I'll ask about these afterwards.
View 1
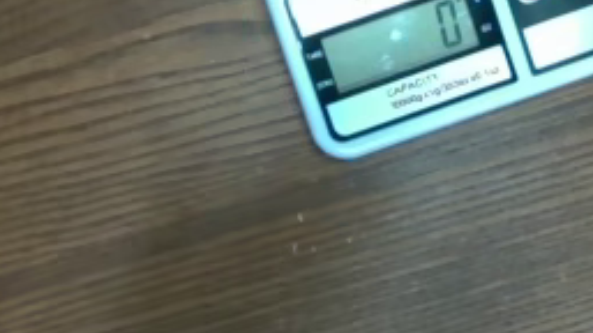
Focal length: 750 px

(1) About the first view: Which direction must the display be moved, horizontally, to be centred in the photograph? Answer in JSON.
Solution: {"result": "left"}
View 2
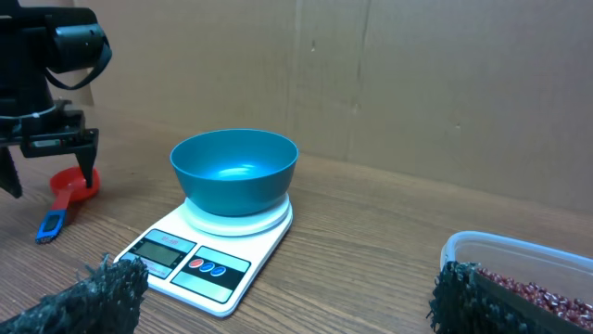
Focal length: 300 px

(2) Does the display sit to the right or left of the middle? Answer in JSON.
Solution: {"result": "left"}
